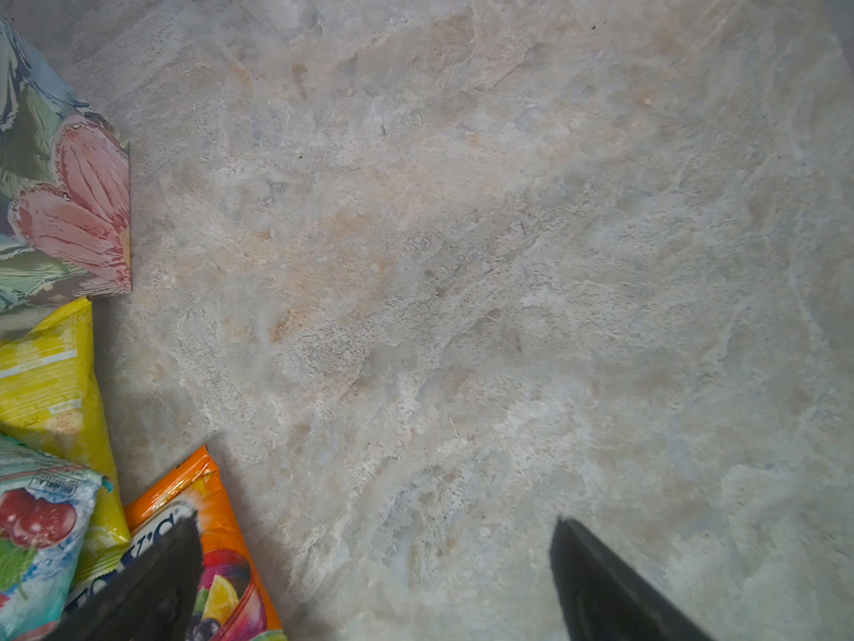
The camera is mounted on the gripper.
Q: Would turning the camera left swing it away from or toward the orange packet located at column 225, row 570?
A: Toward.
Q: If a visual-servo error is the orange packet located at column 225, row 570's pixel position minus the yellow packet located at column 30, row 374's, does the x part of that error point right or left?
A: Right.
